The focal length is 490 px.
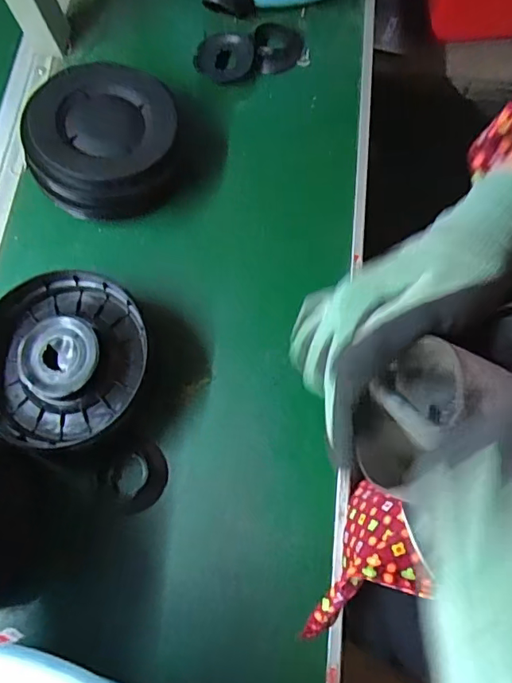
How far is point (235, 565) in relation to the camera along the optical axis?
0.382m

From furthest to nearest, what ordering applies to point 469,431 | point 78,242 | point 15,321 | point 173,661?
point 78,242 > point 15,321 > point 173,661 > point 469,431

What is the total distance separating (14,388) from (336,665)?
32.3 cm

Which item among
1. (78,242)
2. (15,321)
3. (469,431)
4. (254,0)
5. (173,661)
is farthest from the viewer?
(254,0)

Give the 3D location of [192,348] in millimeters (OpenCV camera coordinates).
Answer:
(-55, 6, 429)

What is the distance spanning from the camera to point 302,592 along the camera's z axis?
1.234 ft

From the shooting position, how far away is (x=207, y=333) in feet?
1.430

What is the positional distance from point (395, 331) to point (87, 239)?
33.2 cm

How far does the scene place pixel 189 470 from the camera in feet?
1.312

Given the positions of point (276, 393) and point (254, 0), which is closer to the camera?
point (276, 393)

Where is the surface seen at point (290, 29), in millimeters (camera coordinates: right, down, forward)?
(38, -340, 533)

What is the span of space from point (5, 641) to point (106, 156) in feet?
1.188

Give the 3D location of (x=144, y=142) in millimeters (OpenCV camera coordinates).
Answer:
(-98, -174, 430)

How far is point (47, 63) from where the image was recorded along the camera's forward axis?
539mm

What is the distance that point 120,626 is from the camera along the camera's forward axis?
35.7 centimetres

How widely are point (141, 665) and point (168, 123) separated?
0.427m

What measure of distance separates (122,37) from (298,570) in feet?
1.874

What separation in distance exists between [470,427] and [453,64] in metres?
0.678

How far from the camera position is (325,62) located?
52.6cm

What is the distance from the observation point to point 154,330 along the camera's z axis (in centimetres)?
43.2

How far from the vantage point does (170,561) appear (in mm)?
380

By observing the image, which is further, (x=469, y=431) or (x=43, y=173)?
(x=43, y=173)

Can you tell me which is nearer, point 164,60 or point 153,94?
point 153,94
